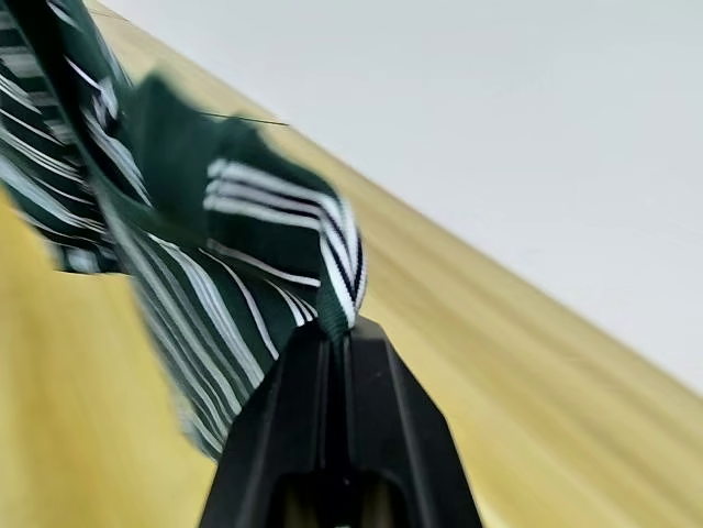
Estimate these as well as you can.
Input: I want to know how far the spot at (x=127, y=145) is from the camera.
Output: I'd say 0.140 m.
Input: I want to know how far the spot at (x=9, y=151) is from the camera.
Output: I'd say 0.155 m.
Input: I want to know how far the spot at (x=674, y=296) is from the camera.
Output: I'd say 0.466 m.
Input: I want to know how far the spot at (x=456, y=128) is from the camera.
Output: I'd say 0.589 m.
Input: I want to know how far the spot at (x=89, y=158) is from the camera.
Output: I'd say 0.151 m.
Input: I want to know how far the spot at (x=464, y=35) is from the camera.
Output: I'd say 0.532 m.
